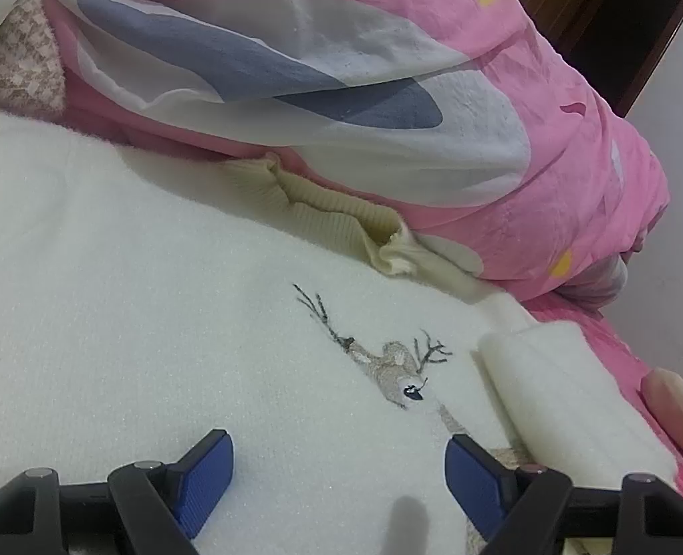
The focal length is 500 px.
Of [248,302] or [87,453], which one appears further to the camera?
[248,302]

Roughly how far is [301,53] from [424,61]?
0.080m

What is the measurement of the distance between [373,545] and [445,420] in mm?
92

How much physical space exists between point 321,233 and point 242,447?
0.221 m

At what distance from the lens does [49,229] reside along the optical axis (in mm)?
181

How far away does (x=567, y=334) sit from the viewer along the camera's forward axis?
0.362m

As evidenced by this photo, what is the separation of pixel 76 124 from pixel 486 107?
0.286 m

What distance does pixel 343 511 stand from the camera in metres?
0.141

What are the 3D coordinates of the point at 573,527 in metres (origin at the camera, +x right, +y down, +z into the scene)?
(0.047, 0.049, 0.084)

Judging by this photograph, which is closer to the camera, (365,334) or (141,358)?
(141,358)

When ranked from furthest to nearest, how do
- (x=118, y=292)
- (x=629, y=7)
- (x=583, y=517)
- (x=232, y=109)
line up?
1. (x=629, y=7)
2. (x=232, y=109)
3. (x=118, y=292)
4. (x=583, y=517)

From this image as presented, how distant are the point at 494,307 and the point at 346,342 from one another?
21.0cm

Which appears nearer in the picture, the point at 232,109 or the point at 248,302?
the point at 248,302

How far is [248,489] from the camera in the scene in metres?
0.131

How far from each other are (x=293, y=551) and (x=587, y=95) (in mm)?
662

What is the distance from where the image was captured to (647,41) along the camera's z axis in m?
1.802

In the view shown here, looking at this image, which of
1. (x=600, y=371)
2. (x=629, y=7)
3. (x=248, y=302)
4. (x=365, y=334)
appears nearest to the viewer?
(x=248, y=302)

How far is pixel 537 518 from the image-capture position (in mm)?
75

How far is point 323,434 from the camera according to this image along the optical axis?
0.168m

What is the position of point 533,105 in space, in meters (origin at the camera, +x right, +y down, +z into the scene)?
(0.167, -0.154, 0.401)

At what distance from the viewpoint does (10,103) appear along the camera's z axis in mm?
232

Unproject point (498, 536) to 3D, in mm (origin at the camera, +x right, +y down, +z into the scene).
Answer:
(26, 41, 70)

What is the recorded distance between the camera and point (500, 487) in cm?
9.9
